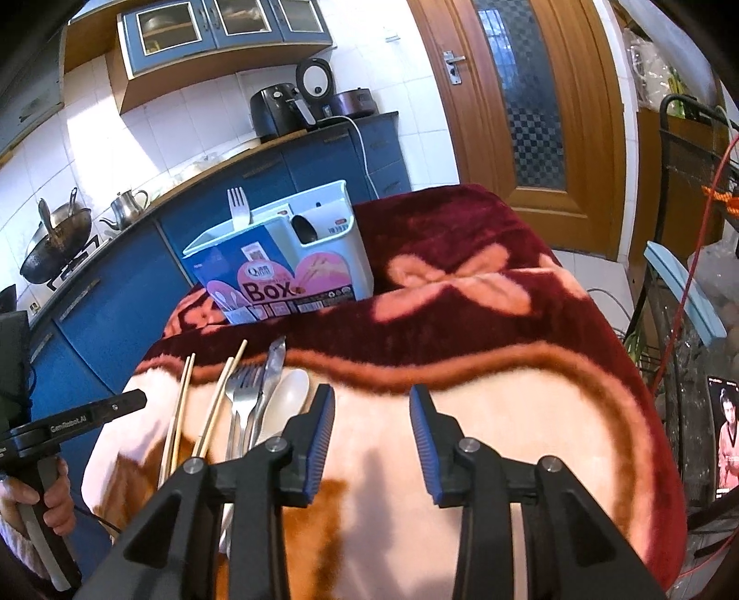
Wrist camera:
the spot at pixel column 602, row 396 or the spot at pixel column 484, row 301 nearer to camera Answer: The spot at pixel column 602, row 396.
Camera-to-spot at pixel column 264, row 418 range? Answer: About 19.2 centimetres.
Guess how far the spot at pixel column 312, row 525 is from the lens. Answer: About 12.8 centimetres.
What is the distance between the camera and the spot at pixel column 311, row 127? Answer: About 96.5 centimetres.
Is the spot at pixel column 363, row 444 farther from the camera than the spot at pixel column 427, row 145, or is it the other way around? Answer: The spot at pixel column 427, row 145.
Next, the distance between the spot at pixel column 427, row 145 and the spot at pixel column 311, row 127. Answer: About 62.2 centimetres.
